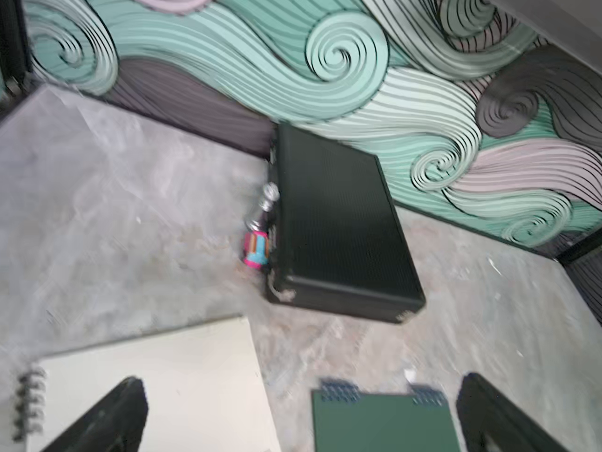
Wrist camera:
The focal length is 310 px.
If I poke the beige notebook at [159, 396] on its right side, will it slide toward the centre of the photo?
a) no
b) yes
a
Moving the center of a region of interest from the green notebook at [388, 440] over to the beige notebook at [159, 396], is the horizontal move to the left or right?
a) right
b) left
b
